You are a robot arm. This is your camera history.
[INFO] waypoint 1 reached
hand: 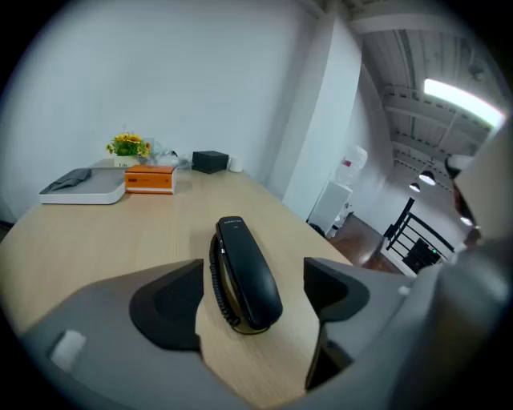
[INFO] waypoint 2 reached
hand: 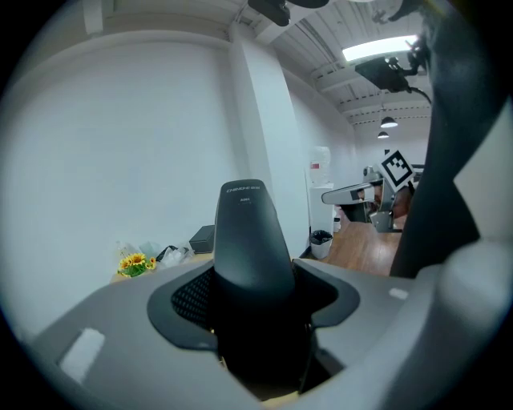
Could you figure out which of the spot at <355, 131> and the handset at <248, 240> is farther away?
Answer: The spot at <355, 131>
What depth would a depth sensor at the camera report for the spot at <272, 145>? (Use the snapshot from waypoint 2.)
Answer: 884 millimeters
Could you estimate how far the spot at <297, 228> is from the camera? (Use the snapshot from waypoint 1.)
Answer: 353 millimeters
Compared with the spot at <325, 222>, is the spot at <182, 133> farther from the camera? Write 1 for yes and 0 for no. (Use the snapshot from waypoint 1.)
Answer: 0
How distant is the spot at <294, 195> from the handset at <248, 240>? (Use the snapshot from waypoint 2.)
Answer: 1063 millimeters
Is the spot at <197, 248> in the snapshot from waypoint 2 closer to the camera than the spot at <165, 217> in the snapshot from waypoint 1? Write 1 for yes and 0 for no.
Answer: 0
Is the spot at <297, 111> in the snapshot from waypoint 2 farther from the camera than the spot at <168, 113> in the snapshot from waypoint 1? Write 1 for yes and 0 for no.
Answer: 1
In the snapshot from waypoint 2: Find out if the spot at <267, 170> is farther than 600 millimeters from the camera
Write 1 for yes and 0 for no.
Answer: 1
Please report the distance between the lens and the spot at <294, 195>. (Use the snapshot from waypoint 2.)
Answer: 1093 millimeters
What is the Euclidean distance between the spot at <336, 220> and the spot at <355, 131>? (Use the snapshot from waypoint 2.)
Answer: 3728 millimeters
